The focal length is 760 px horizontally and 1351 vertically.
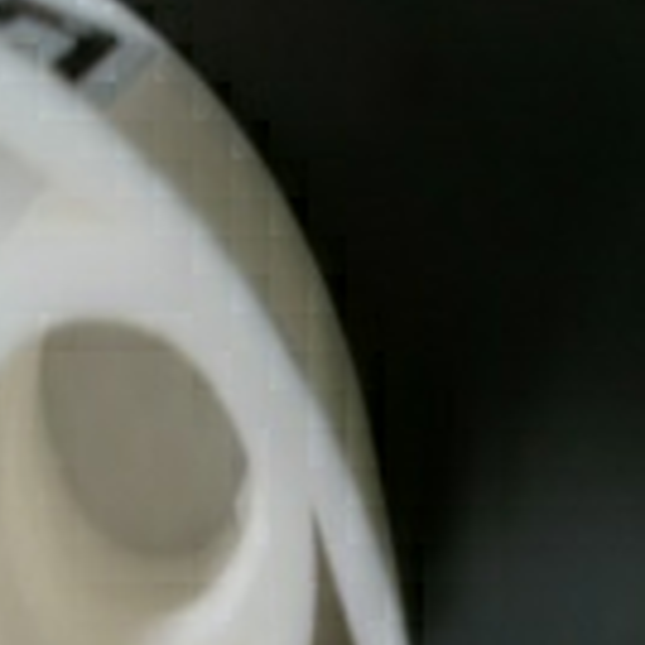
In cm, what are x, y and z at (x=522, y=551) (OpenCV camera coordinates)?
(2.5, 1.6, 9.5)

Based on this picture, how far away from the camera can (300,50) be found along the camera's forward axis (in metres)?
0.084

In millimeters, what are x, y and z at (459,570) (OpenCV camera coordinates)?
(17, 18, 96)

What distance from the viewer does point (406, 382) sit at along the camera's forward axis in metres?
0.091

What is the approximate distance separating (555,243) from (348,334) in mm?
25

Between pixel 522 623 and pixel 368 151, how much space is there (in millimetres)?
40

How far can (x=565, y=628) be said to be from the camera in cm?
9.7

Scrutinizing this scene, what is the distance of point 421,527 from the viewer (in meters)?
0.094

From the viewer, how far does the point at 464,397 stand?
0.302 ft

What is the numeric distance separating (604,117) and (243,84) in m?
0.042

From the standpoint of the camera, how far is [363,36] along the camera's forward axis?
3.31 inches

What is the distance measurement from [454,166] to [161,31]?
0.034 m

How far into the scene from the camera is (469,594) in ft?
0.315

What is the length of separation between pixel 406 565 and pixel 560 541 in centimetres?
2.0

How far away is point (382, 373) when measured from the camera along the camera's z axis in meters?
0.091

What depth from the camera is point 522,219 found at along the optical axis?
89 millimetres

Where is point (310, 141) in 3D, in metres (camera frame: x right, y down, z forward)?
(-0.001, -0.011, 0.086)

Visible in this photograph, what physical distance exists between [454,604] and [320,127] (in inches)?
1.51
